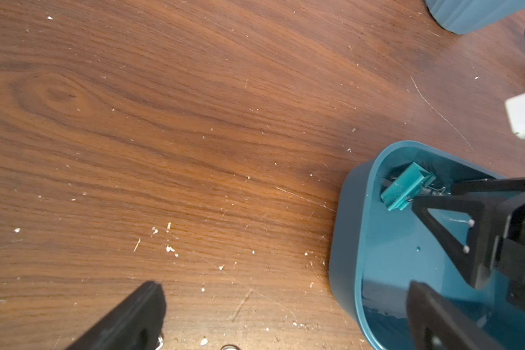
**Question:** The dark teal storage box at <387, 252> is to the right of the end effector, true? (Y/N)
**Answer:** Y

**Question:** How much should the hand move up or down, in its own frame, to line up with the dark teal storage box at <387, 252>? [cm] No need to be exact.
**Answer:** 13 centimeters down

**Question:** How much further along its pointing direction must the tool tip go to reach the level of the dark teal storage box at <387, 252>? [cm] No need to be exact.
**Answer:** 13 centimeters

